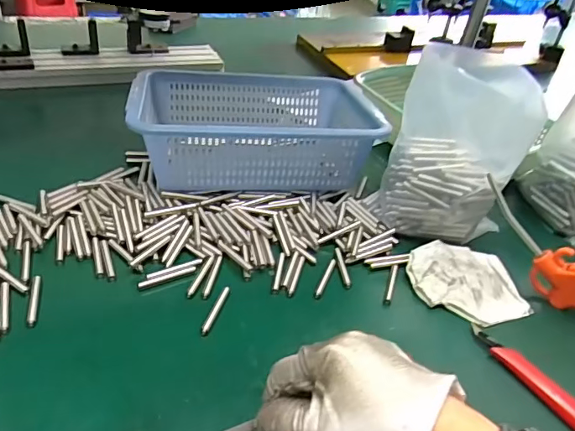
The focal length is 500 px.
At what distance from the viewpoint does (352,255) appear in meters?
0.546

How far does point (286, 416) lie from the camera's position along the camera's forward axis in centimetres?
29.4

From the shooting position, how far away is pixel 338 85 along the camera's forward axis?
735mm

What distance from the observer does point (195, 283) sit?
0.490 meters

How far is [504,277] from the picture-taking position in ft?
1.793

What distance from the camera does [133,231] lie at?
0.537m

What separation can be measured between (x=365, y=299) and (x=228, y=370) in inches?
6.46

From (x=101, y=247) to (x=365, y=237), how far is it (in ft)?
0.957

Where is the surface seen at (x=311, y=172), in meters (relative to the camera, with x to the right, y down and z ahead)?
(0.032, -0.057, 0.661)

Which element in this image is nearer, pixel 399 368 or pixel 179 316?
pixel 399 368

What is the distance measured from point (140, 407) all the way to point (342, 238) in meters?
0.286

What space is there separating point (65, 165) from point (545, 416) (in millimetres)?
716

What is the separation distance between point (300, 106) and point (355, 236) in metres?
0.281

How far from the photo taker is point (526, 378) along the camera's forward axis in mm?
437

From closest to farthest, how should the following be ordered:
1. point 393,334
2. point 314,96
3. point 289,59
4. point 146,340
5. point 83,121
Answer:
point 146,340, point 393,334, point 314,96, point 83,121, point 289,59

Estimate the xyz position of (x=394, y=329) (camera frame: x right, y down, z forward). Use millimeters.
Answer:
(104, 111, 486)

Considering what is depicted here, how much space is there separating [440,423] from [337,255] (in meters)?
0.300

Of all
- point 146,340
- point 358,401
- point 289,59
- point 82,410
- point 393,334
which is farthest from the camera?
point 289,59

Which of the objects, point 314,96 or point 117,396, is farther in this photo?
point 314,96

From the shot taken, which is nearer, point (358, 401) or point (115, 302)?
point (358, 401)

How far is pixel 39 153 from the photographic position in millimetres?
796

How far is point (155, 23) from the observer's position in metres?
0.917

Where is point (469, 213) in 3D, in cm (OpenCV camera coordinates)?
(20.5, -0.2, 56.3)
